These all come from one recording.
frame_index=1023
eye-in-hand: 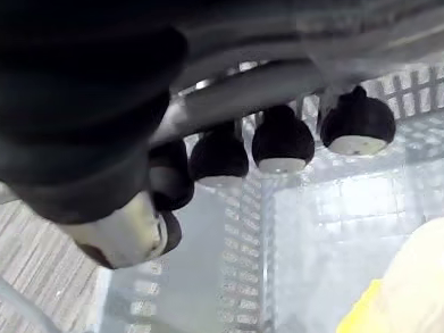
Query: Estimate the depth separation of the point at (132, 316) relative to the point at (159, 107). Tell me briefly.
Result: Close to 5.7 inches.
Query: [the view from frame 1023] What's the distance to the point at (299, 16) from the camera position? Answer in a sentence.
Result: The point at (299, 16) sits about 2.8 inches away.
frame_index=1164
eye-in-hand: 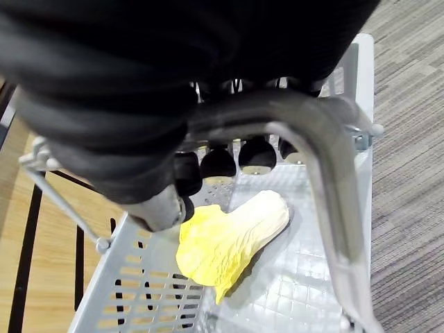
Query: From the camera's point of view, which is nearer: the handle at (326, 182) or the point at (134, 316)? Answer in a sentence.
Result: It looks like the handle at (326, 182) is nearer.
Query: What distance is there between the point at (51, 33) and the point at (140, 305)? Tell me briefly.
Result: About 11.1 inches.
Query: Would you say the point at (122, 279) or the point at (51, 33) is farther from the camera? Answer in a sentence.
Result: The point at (122, 279) is farther.
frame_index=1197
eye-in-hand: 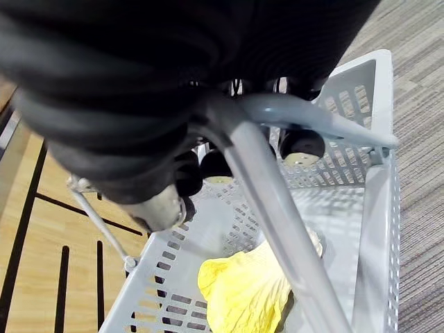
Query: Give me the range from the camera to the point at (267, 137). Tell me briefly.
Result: Roughly 3.9 inches from the viewpoint.
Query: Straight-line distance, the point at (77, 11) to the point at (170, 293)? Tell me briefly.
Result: Roughly 12.5 inches in a straight line.
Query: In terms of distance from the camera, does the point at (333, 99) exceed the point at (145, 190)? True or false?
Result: True
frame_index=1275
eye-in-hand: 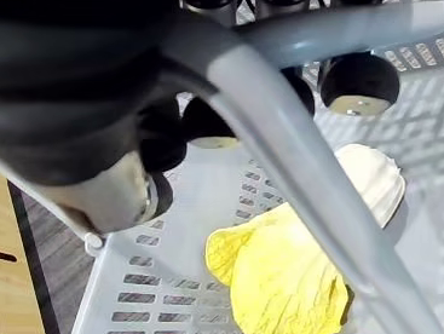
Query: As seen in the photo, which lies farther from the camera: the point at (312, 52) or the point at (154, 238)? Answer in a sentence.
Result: That would be the point at (154, 238).
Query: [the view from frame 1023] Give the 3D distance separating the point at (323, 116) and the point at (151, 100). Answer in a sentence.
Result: I'd say 2.5 inches.
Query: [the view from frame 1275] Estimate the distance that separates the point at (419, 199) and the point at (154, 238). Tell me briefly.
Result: About 8.5 inches apart.
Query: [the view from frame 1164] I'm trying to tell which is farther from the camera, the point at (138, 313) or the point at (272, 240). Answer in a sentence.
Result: That's the point at (272, 240).
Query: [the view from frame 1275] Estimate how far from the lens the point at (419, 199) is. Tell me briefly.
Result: Approximately 12.0 inches.
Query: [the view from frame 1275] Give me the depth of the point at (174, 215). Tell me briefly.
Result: About 11.7 inches from the camera.
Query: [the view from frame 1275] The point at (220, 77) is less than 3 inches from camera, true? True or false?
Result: True
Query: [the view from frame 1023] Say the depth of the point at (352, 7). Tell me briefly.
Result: Somewhere near 2.7 inches.
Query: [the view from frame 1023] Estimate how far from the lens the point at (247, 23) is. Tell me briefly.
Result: About 2.8 inches.
